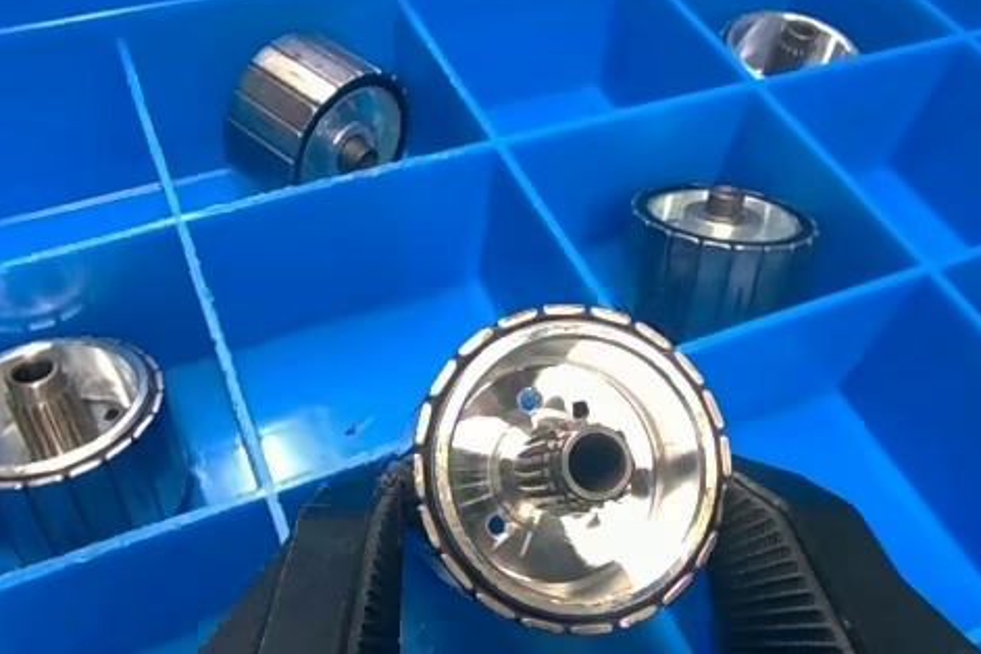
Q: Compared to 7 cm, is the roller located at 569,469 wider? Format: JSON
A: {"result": false}
